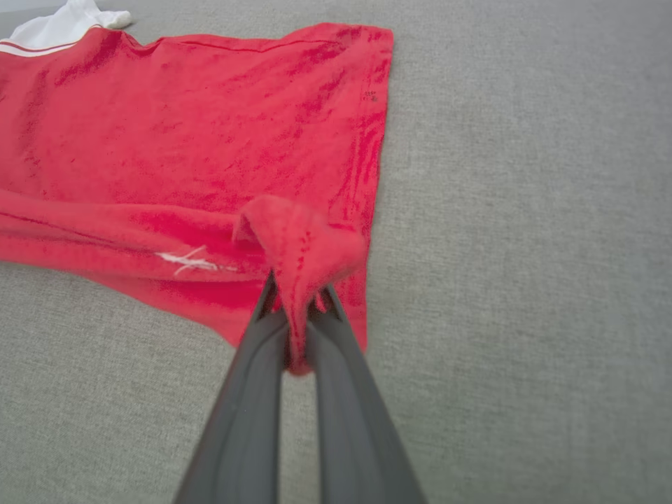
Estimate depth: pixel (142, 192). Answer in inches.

8.1 inches

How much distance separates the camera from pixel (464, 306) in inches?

7.0 inches

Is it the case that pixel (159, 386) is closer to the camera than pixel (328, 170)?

yes

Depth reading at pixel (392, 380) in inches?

6.5 inches

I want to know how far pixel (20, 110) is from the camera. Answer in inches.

9.7 inches

